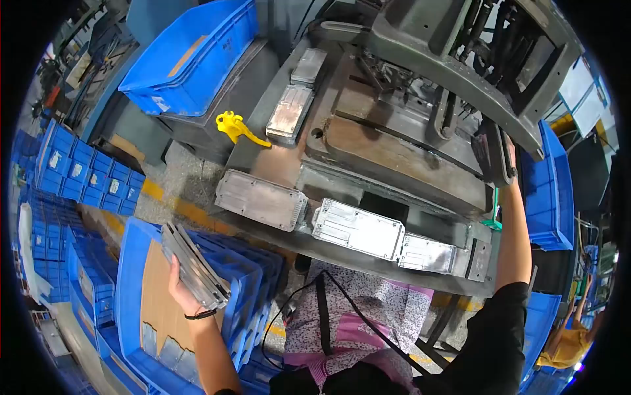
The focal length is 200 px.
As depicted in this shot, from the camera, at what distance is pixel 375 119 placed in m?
0.352

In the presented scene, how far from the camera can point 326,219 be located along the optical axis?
0.331 m

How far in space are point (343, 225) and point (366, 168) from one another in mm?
125

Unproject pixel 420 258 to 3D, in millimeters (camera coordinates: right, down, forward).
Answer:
(220, 126, 377)

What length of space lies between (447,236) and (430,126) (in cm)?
39.1

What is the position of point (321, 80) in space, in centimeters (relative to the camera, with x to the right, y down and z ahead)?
(1.5, -34.2, 50.9)

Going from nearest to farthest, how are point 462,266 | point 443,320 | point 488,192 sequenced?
point 488,192, point 462,266, point 443,320

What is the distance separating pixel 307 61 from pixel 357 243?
1.624 ft

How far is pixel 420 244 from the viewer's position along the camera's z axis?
38.3cm

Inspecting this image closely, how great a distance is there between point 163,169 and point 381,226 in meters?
1.606

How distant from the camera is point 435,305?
1.022m

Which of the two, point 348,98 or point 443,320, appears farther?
point 443,320

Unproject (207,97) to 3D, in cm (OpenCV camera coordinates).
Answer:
(-35.6, -33.1, 52.9)

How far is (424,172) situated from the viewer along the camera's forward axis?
1.101 feet

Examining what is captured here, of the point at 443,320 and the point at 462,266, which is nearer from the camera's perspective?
the point at 462,266

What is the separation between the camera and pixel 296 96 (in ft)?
1.503

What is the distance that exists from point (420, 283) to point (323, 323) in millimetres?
254

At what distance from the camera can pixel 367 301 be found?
0.532 meters

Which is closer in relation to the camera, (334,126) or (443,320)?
(334,126)

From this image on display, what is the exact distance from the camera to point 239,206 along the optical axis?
33.3 centimetres

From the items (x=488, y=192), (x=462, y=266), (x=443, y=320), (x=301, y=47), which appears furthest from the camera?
(x=443, y=320)

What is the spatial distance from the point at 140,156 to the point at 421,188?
1.464m

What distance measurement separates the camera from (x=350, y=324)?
0.456 m
